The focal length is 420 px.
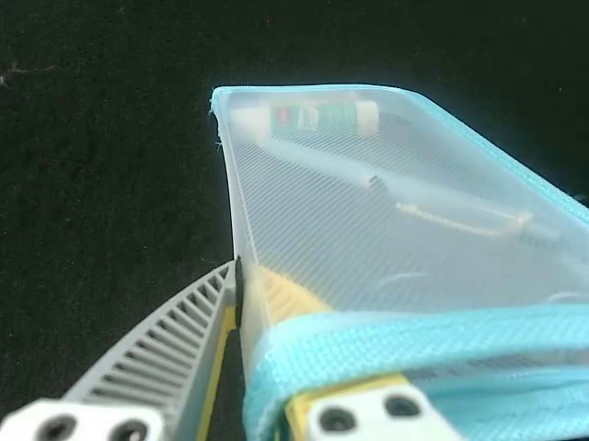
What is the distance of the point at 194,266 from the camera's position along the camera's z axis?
24.0 cm

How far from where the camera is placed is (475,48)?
0.986 feet

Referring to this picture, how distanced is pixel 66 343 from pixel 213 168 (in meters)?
0.13

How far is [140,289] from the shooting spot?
0.769 feet

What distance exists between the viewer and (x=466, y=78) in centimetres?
29.1

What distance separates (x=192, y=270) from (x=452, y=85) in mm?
212

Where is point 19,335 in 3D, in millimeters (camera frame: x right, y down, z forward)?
(-141, 65, 224)

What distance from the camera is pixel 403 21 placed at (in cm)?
30.6

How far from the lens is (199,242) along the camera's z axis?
245mm

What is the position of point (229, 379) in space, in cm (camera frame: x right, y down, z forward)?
(-2.8, 8.6, 21.8)

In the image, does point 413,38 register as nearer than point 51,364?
No

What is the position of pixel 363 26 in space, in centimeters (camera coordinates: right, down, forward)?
(5.8, -13.7, 30.4)

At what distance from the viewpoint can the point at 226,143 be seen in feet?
0.84

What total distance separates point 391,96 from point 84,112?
201mm

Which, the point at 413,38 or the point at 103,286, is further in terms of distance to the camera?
the point at 413,38

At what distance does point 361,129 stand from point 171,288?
0.494 feet

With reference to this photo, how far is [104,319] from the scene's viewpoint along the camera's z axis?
22.8 centimetres

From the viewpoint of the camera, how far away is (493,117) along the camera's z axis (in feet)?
0.92

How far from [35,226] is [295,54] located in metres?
0.20

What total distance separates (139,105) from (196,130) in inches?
1.66
